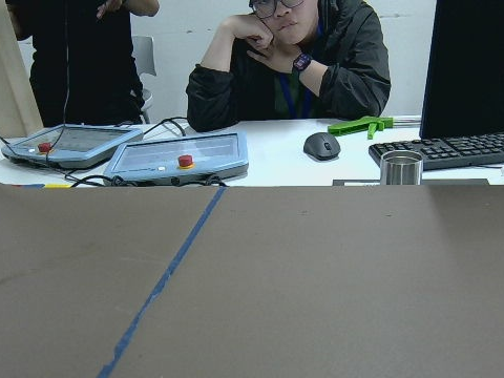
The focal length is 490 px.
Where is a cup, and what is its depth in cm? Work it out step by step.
Location: (400, 165)
Edges: (380, 167), (422, 167)
Apparent size = 422 - 380 = 42 px
True size: about 5.6 cm
Distance from the camera = focal length * true size / apparent size = 490 * 5.6 / 42 = 65.3 cm
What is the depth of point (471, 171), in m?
0.914
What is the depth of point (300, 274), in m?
0.479
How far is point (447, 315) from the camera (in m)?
0.409
